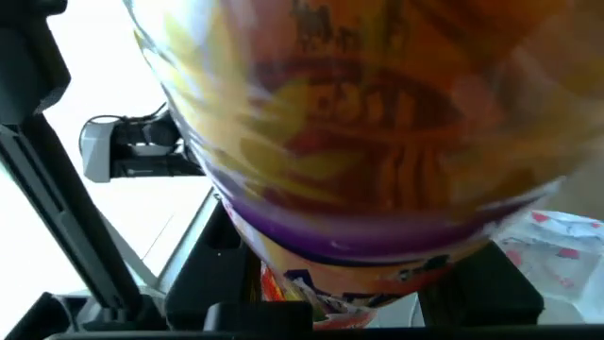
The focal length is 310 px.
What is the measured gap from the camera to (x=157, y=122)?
25.88 inches

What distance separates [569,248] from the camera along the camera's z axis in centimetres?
51.4

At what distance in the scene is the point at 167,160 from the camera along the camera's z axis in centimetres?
70.1

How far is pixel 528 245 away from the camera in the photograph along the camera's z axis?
0.555 m

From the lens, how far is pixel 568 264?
51.5 cm

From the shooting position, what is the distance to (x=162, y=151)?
0.694 meters

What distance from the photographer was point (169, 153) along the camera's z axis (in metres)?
0.700

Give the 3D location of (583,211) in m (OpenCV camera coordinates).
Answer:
(0.555, 0.080, 0.604)

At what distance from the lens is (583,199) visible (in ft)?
2.067

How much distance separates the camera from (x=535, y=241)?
21.69 inches
